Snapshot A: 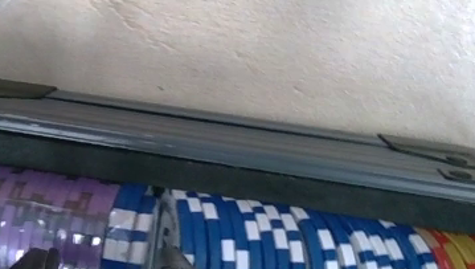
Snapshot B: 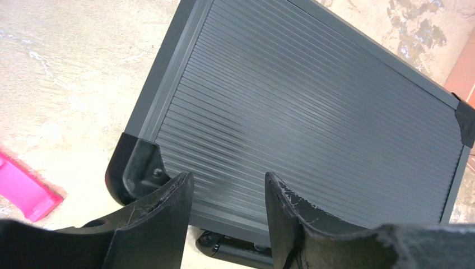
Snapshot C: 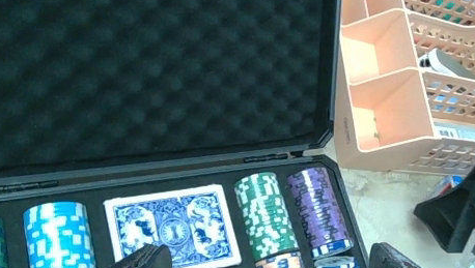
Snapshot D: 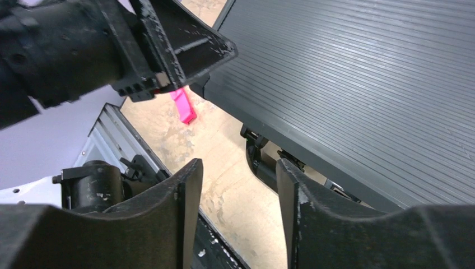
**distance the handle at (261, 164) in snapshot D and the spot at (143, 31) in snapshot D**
204 mm

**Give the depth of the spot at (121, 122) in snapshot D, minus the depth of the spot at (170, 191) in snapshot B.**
423 mm

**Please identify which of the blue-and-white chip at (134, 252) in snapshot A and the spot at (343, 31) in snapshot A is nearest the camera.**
the blue-and-white chip at (134, 252) in snapshot A

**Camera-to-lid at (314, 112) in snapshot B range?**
199 mm

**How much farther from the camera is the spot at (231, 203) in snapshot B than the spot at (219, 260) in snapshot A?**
30 mm

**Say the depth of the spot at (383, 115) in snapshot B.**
220 mm

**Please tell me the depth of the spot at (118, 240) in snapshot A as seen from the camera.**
149 mm

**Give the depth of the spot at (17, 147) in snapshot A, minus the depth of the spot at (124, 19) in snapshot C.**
-187 mm

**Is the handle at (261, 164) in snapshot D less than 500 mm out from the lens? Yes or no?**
yes

